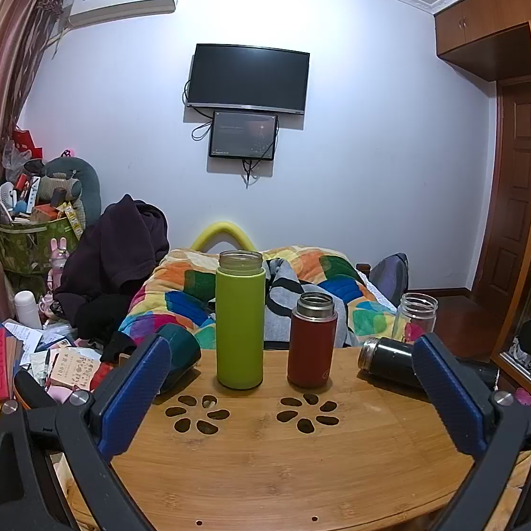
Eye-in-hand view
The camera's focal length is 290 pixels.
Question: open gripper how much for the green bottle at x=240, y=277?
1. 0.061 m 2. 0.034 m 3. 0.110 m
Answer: 1. 0.061 m

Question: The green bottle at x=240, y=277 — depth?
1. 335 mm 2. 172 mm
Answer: 1. 335 mm

